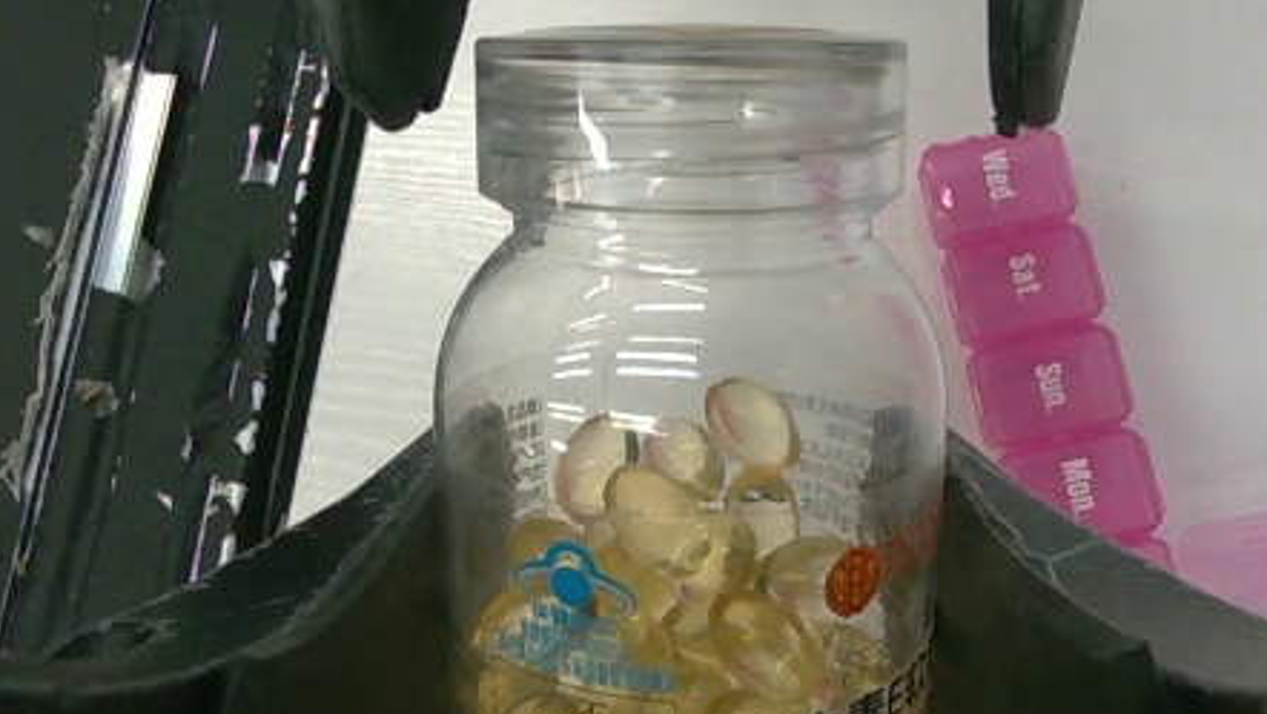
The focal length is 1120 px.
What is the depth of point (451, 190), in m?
0.34
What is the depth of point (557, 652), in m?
0.09
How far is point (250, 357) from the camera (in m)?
0.33
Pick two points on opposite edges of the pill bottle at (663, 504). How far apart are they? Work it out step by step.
True span ≈ 4.6 cm
Endpoints: (448, 504), (938, 504)
Span in the image = 938 − 448 = 490 px
